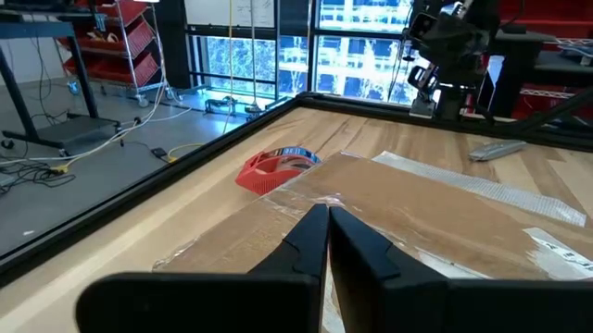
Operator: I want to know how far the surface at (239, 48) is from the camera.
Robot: 332.9 cm
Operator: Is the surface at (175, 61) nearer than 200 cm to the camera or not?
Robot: Nope
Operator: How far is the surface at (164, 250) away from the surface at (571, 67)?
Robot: 126.7 cm
